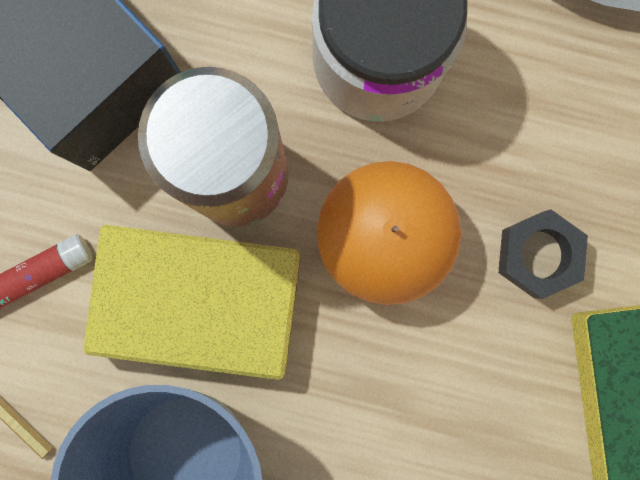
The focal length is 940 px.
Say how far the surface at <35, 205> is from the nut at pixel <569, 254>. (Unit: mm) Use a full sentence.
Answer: A string stretched from the surface at <35, 205> to the nut at pixel <569, 254> would measure 272 mm.
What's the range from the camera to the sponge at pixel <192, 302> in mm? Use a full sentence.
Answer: From where the picture was taken, the sponge at pixel <192, 302> is about 449 mm away.
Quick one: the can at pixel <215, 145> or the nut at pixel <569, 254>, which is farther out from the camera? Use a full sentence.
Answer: As for the nut at pixel <569, 254> and the can at pixel <215, 145>, the farther away is the nut.
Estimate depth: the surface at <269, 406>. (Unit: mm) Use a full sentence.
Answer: In this image, the depth of the surface at <269, 406> is roughly 478 mm.
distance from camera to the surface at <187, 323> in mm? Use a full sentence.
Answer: The photo places the surface at <187, 323> at a depth of 449 mm.
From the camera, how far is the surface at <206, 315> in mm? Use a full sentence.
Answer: The surface at <206, 315> has a depth from the camera of 449 mm.
